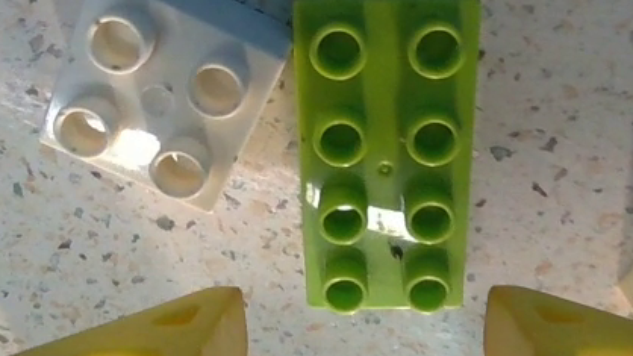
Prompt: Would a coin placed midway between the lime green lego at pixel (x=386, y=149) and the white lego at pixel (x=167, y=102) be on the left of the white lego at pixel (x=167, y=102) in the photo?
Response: no

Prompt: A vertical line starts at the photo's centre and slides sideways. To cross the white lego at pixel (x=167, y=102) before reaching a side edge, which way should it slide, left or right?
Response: left

